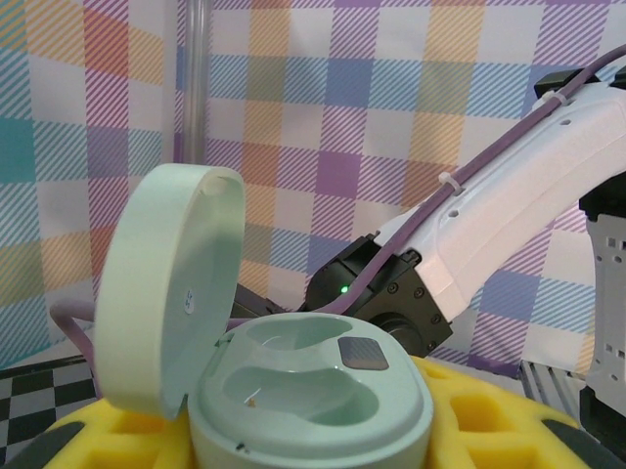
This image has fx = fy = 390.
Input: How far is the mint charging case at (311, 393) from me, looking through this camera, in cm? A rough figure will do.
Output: The depth is 7 cm.
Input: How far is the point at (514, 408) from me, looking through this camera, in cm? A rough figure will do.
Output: The depth is 6 cm.
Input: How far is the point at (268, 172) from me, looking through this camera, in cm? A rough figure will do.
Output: The depth is 83 cm.
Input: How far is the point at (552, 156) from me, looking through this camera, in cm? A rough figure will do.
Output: The depth is 23 cm.
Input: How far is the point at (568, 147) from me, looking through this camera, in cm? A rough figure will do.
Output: The depth is 23 cm.
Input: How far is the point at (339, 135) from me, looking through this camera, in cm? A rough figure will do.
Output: The depth is 76 cm.
